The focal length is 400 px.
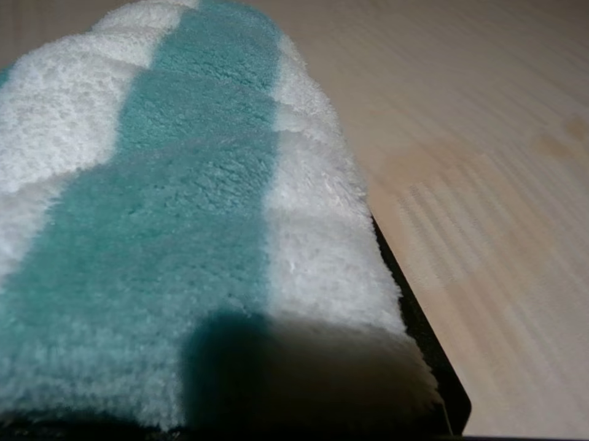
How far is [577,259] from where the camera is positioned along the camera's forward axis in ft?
0.57

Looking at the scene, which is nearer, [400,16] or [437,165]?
[437,165]

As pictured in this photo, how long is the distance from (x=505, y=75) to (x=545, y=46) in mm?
48

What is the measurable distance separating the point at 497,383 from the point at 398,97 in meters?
0.15

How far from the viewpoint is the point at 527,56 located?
25.5cm

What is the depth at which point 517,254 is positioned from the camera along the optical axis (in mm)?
175

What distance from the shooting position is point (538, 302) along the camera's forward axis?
6.44 inches

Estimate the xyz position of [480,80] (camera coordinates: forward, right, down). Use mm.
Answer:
(239, 111, -84)

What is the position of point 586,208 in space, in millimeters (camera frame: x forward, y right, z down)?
(191, 140, -6)

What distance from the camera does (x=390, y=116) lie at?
21.9 centimetres

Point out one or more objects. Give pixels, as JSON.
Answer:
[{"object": "cloth", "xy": [155, 201]}]

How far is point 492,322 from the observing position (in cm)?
15.8

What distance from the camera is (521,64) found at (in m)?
0.25

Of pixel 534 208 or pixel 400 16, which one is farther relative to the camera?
pixel 400 16

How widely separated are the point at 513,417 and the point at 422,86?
17.6 cm

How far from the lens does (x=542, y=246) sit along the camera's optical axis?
7.01 inches

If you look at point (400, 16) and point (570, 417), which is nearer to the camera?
point (570, 417)

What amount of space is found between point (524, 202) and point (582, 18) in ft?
0.61
